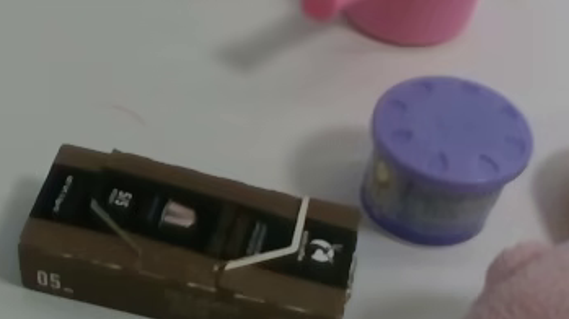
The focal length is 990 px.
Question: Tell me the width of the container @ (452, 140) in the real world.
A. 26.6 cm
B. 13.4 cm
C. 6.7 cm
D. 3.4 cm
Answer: C. 6.7 cm

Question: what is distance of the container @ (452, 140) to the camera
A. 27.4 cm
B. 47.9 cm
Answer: B. 47.9 cm

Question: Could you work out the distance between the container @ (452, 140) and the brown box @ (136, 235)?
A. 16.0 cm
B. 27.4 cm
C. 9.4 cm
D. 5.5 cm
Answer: A. 16.0 cm

